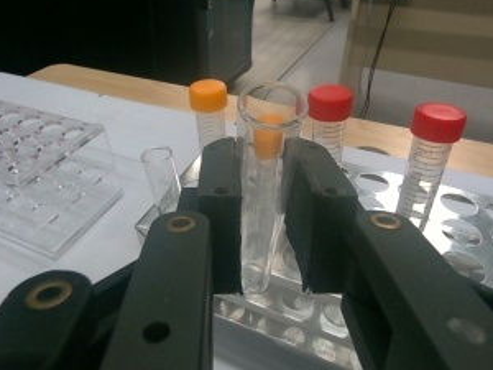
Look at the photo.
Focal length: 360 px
Query: Coming at the red cap at <437, 124> from the same side as the orange cap at <209, 89>: is that the left or right in the camera image?
1) left 2) right
Result: 1
Query: In a left-right flipped copy of this picture, which side would the red cap at <437, 124> be on relative to the orange cap at <209, 89>, left or right?
1) left 2) right
Result: 1
